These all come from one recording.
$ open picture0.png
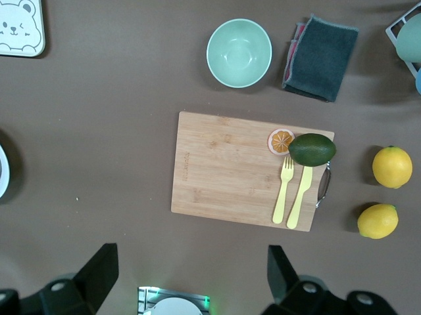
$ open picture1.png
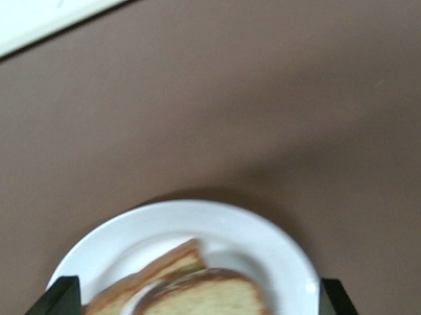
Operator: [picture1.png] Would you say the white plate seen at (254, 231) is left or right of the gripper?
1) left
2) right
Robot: 2
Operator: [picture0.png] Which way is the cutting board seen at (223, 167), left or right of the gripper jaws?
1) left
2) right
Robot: 2
